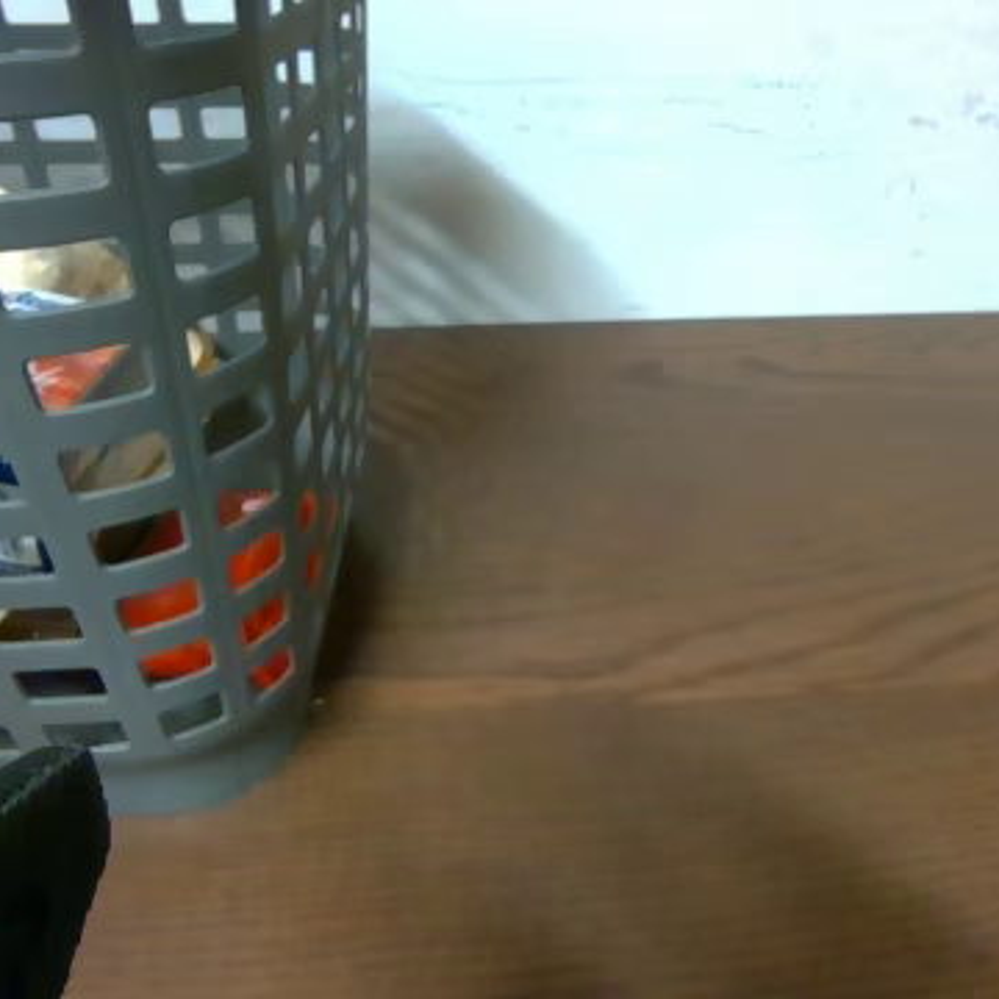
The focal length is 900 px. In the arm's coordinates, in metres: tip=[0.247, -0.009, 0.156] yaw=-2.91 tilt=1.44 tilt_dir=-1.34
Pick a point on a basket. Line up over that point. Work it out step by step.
Basket: at (29, 439)
Where the gripper would land: below the picture
Offset right in the picture ≈ -0.114 m
Offset up in the picture ≈ 0.103 m
Picture right, in the arm's axes = (cos(yaw), sin(yaw)) = (cos(-2.91), sin(-2.91)) = (-0.973, -0.230)
Picture up, in the arm's axes = (-sin(yaw), cos(yaw)) = (0.230, -0.973)
Move = offset right × picture right + offset up × picture up = -0.114 × (-0.973, -0.230) + 0.103 × (0.230, -0.973) = (0.135, -0.074) m
Target = tip + move = (0.247, -0.009) + (0.135, -0.074) = (0.382, -0.083) m
Length of the move = √(0.135² + (-0.074)²) = 0.154 m
Lined up before moving (within 0.02 m)? 0.154 ≥ 0.02, so no
